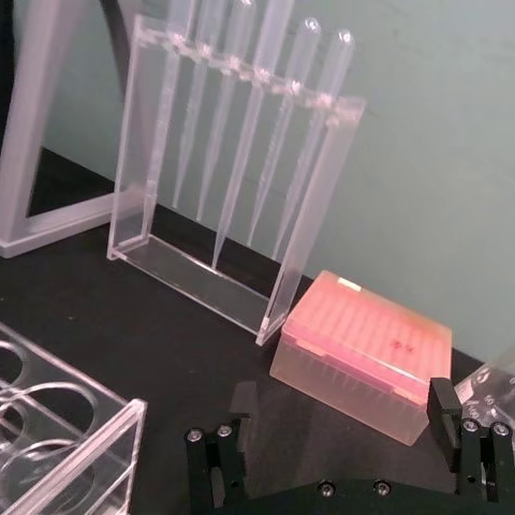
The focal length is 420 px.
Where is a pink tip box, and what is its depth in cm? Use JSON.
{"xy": [361, 353], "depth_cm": 27.2}
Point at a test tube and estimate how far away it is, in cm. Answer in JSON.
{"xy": [339, 54], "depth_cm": 24.5}
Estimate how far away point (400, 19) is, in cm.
55.1
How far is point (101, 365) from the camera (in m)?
0.26
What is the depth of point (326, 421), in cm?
28.2
